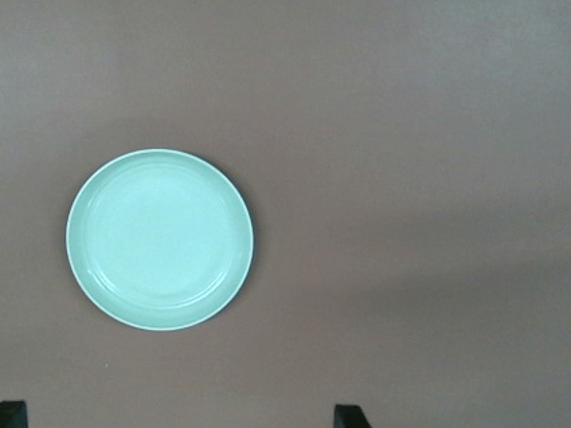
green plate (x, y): (x=160, y=239)
